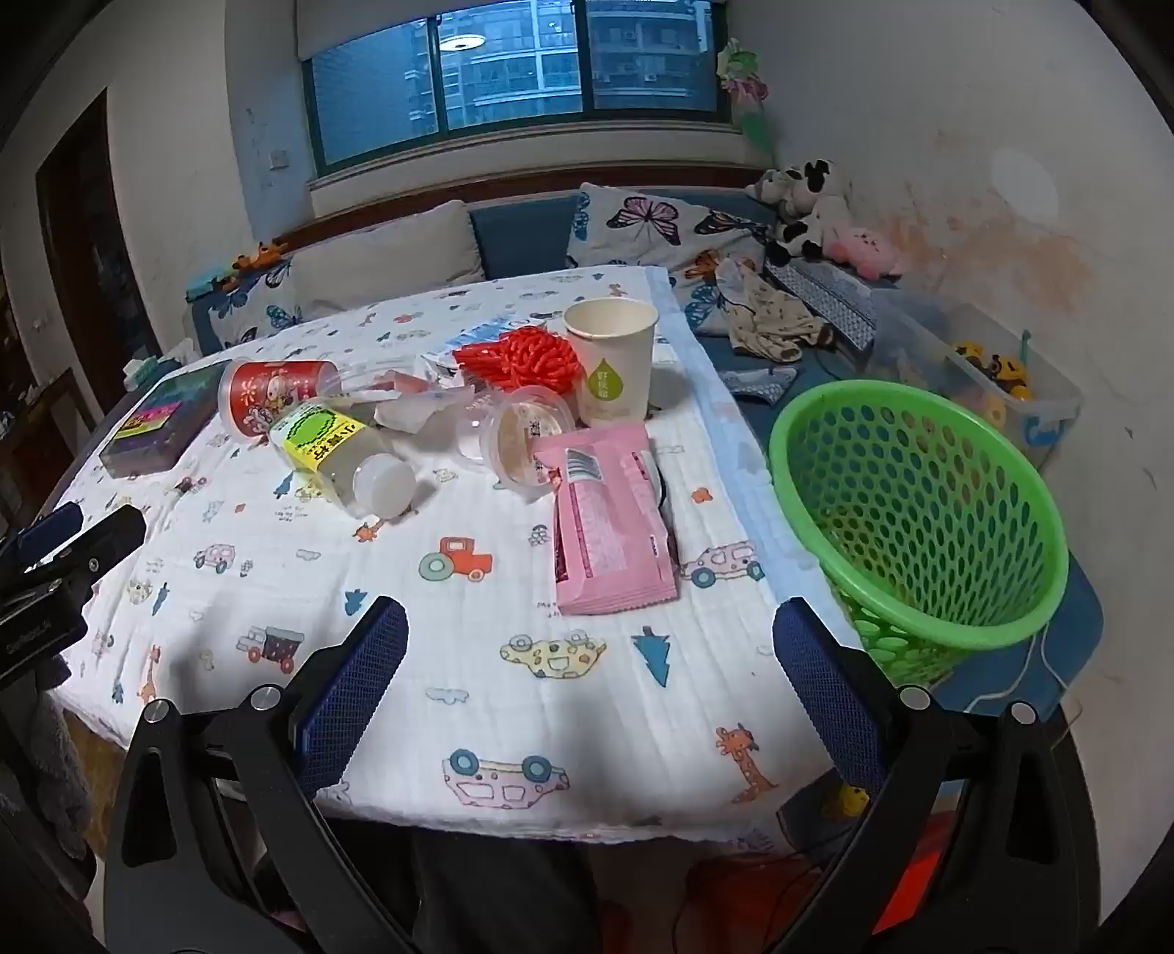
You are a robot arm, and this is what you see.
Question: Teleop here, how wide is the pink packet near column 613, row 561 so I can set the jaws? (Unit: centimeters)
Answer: I'd say 5.8 centimeters.

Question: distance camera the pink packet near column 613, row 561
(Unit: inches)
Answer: I'd say 8.7 inches.

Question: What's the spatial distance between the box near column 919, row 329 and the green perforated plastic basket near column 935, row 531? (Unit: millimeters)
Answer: My estimate is 459 millimeters.

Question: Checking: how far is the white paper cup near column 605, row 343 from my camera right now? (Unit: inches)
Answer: Approximately 10.9 inches.

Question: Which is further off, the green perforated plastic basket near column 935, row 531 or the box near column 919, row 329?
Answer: The box.

